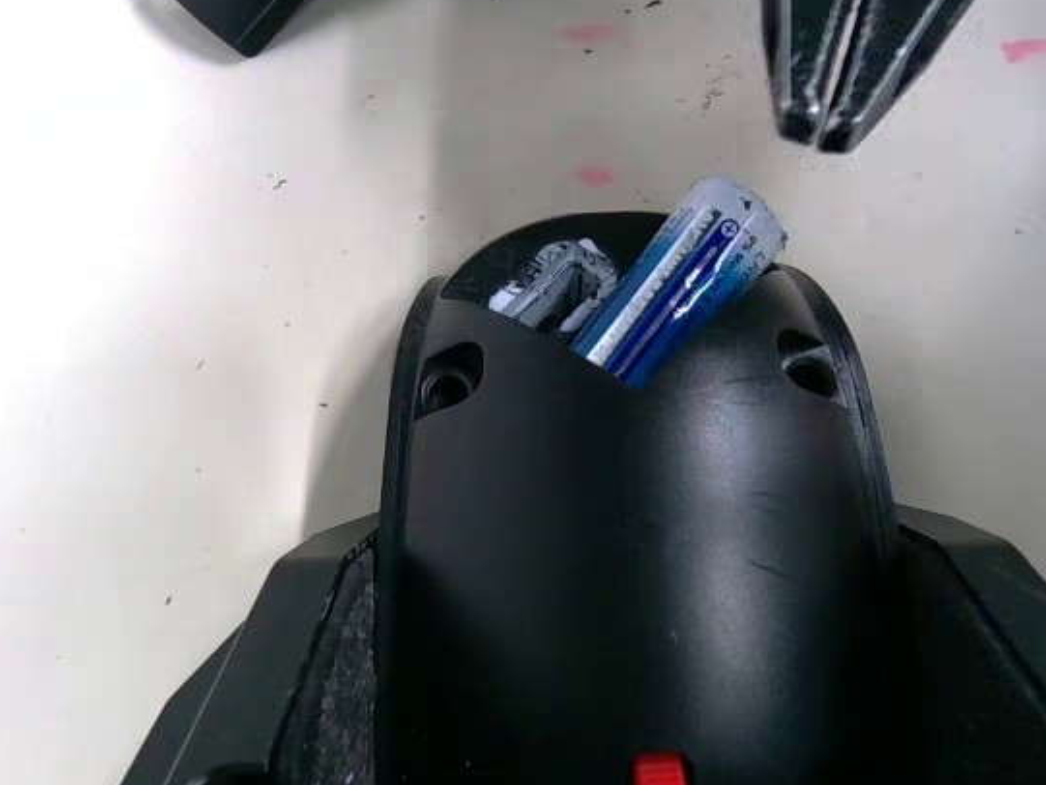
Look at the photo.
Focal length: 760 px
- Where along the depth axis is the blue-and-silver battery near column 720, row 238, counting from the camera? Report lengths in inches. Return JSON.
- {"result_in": 4}
